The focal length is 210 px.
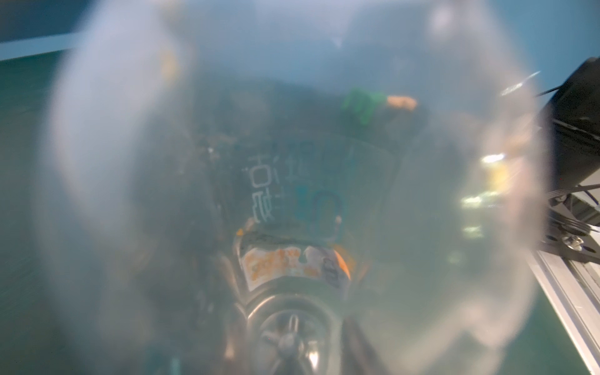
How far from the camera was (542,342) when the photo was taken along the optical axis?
147 millimetres
